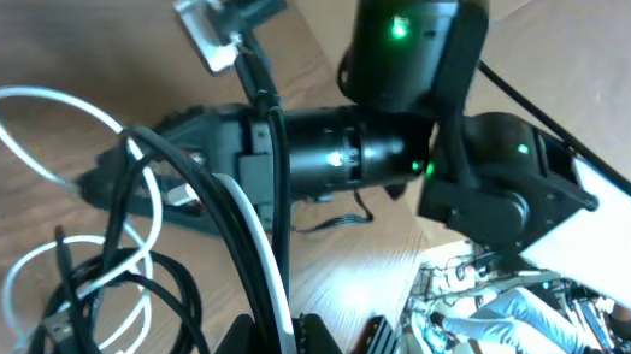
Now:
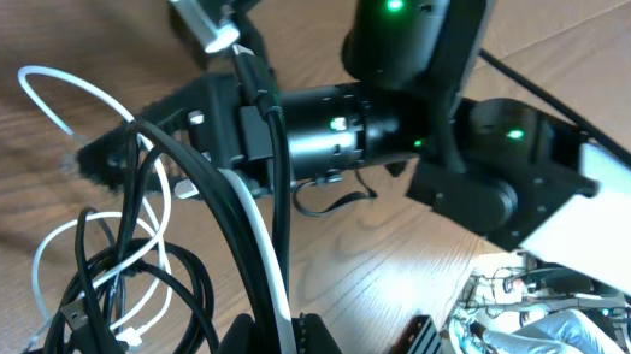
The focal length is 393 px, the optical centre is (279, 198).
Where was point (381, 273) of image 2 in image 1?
[332, 282]
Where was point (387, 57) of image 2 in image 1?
moved
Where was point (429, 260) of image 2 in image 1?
[377, 262]
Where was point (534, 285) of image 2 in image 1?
[483, 270]
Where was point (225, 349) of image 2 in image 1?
on the gripper
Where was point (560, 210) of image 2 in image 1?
moved
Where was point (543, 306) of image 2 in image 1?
[493, 288]
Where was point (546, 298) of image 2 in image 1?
[495, 279]
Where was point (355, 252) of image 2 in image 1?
[305, 265]
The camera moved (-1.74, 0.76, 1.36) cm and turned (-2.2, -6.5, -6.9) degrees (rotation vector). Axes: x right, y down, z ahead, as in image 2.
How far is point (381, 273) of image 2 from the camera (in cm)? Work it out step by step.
Match in image 1: (332, 282)
Lens distortion: small
Without the rotation = (332, 282) rotated by (2.2, 6.5, 6.9) degrees = (368, 276)
Parallax in x = 368 - 381 = -13 px
Pixels from centre = 368 - 279 = 89 px
Depth = (focal length * move right - pixels from centre * move ahead) / parallax = (393 * (-1.74) - 89 * 1.36) / (-13) = (-683.82 - 121.04) / (-13) = -804.86 / (-13) = 61.9 cm
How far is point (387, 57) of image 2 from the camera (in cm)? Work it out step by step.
Match in image 1: it moved, so can't triangulate
Estimated depth: about 20.3 cm
